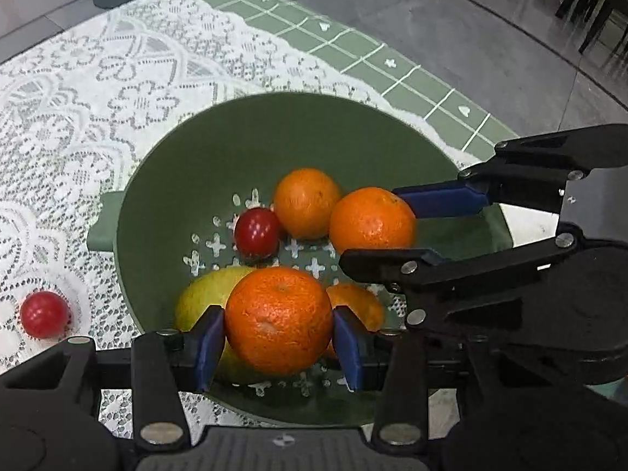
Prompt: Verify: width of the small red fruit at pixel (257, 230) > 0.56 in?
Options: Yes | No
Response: Yes

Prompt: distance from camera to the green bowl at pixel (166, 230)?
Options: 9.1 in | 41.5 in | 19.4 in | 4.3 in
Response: 9.1 in

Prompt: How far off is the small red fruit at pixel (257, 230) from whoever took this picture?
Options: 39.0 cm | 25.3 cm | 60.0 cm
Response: 25.3 cm

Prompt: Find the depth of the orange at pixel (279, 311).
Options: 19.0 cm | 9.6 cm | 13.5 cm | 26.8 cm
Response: 13.5 cm

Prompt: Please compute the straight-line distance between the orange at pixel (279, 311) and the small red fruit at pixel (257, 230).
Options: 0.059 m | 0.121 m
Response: 0.121 m

